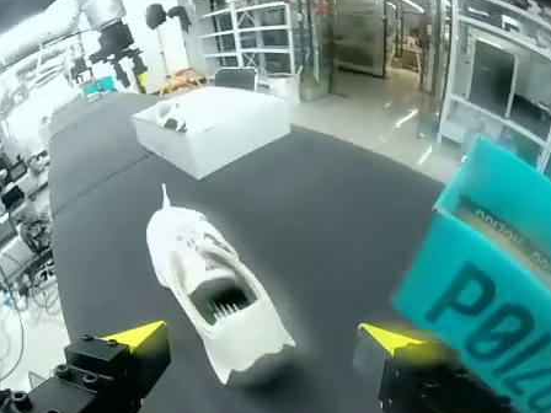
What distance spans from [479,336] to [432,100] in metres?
2.894

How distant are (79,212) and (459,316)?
73.2 cm

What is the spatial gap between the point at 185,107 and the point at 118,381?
81.5cm

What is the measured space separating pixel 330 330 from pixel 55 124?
8.044ft

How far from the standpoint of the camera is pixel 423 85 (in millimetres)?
2268

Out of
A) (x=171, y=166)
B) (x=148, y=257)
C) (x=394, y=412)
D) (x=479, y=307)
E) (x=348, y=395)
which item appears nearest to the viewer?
(x=394, y=412)

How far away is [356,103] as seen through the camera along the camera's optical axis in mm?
3236

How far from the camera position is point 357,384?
0.219 metres

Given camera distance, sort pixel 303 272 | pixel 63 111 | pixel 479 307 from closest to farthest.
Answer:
pixel 479 307 < pixel 303 272 < pixel 63 111

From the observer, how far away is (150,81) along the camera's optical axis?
4194 mm

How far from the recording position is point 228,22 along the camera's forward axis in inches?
146.84

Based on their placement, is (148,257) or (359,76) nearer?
(148,257)

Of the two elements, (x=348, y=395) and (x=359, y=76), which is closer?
(x=348, y=395)

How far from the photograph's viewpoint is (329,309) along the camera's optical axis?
295 mm

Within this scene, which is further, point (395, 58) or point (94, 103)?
point (395, 58)

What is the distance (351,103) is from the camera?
10.668 ft

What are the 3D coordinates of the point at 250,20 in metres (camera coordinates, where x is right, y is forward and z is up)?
(-0.369, 3.427, 3.059)

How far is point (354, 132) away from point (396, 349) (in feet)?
8.916

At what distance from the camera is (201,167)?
52.4cm

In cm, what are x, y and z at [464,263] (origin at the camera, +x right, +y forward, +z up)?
(17.0, 18.4, -4.6)

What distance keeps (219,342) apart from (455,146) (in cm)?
305.4

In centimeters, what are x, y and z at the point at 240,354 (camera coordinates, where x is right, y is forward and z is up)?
(-2.8, 18.2, -11.8)

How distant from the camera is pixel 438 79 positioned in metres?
2.115
